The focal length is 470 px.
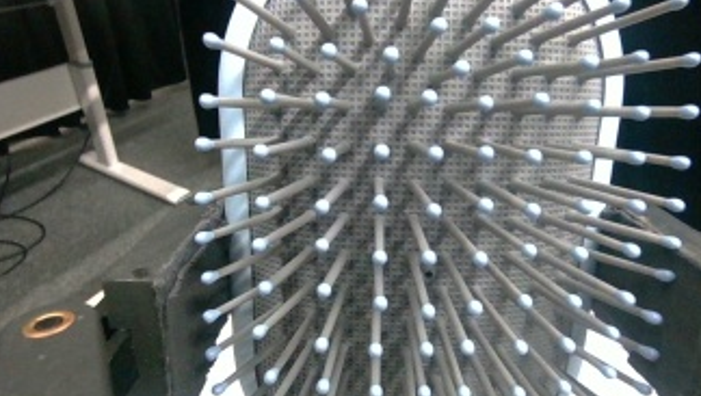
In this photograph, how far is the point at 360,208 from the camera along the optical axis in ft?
0.294

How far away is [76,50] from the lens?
4.783 ft

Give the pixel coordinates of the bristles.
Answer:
[418, 187]

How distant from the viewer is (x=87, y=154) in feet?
5.791

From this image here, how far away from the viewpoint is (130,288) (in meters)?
0.067

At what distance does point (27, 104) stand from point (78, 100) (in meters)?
0.147

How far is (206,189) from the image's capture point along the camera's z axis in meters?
1.627

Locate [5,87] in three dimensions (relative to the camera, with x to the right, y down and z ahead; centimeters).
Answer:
(-100.6, -32.3, 139.0)

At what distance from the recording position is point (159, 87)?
229.3cm

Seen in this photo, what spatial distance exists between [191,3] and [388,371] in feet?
4.828

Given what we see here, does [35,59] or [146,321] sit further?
[35,59]

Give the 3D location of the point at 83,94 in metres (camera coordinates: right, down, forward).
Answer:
(-0.867, -0.338, 1.542)

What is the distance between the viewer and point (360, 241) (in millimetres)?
90

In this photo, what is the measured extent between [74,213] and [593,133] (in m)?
1.694

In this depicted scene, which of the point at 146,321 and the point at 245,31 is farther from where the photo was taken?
the point at 245,31

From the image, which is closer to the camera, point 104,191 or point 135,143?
point 104,191

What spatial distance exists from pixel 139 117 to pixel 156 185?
598 millimetres

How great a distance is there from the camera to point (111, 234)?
4.713 feet
